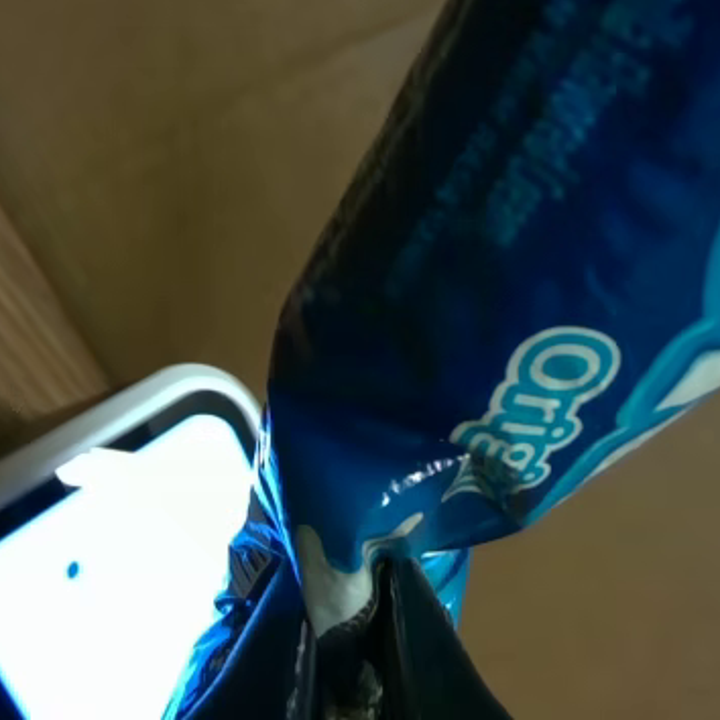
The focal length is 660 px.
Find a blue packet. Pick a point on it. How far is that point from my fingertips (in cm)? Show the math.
Where the fingertips would meet: at (348, 593), depth ~ 9.5 cm
Blue packet: at (666, 153), depth ~ 5.8 cm
Forward = object depth - fingertip depth = 5.8 - 9.5 = -3.7 cm
Right of the fingertips ~ 2.8 cm
Down from the fingertips ~ -5.2 cm
Straight-line distance = sqrt(forward**2 + right**2 + down**2) = sqrt((-3.7)**2 + 2.8**2 + (-5.2)**2) = 7.0 cm
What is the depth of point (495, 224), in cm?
6.5
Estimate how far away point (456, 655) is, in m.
0.065
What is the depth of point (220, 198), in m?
0.225
